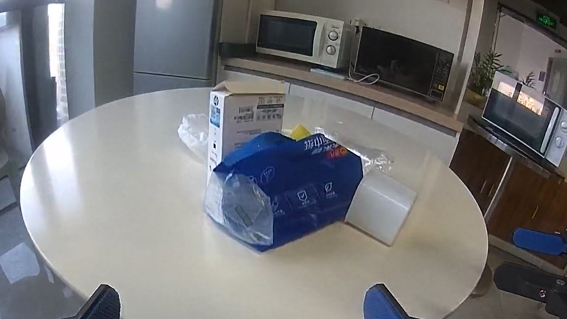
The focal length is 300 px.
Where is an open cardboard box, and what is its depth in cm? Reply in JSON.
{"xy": [246, 114], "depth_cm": 29.2}
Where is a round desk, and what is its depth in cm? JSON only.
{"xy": [148, 244], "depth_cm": 26.4}
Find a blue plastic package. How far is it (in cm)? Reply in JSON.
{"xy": [286, 190], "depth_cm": 29.1}
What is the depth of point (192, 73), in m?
1.423
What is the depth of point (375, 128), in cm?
66.7
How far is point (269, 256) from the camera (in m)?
0.268
